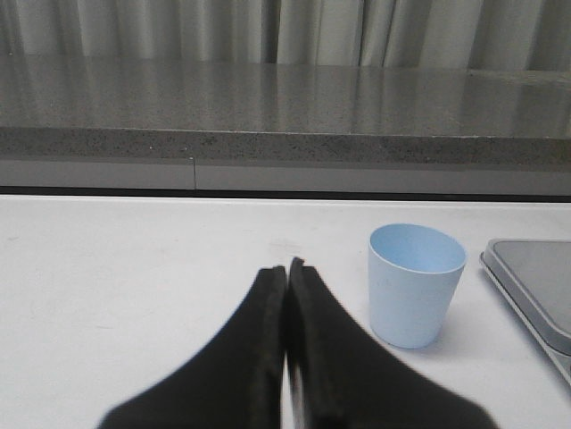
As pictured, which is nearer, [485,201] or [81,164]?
[81,164]

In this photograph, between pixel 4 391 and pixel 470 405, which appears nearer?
pixel 470 405

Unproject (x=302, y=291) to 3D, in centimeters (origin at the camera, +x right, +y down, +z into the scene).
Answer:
(0.4, 2.3, 10.6)

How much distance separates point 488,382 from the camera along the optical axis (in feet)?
1.082

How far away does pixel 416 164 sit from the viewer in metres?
0.596

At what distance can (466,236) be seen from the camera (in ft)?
1.735

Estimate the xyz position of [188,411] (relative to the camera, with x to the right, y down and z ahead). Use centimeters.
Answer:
(-1.3, 2.9, 5.8)

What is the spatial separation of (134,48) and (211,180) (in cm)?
67.5

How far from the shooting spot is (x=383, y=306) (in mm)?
351

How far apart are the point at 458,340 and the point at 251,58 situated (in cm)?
93.1

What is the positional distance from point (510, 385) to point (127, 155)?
48.5 centimetres

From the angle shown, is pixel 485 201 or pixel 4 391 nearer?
pixel 4 391

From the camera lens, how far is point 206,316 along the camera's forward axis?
38.4 cm

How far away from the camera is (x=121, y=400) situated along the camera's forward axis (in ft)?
0.994

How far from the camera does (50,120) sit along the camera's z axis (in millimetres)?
578

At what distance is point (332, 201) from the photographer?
0.606 meters

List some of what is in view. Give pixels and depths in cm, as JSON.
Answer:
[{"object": "cup", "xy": [415, 282], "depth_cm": 32.1}]

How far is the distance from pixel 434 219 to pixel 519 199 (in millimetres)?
161
